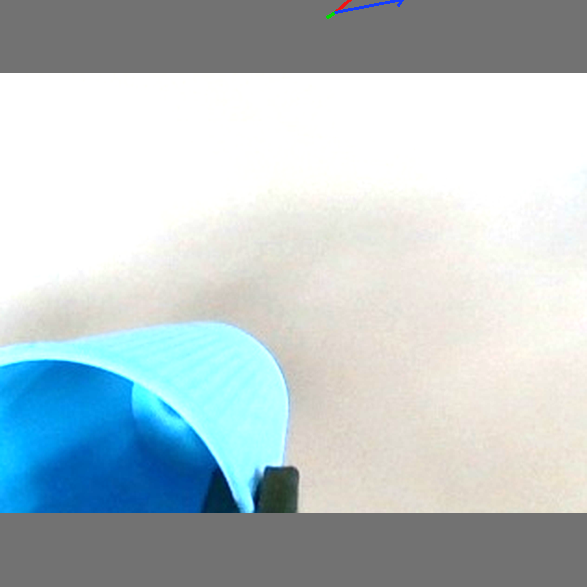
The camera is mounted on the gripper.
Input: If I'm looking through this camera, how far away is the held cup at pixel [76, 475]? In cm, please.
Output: 22.1 centimetres.
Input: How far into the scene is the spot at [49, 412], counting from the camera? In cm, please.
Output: 21.2 centimetres.
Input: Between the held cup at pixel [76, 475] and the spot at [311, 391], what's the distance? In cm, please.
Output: 30.6 centimetres.
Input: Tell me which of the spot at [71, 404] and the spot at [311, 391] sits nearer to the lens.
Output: The spot at [71, 404].
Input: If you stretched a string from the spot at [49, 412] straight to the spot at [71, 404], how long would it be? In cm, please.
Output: 1.1 centimetres.
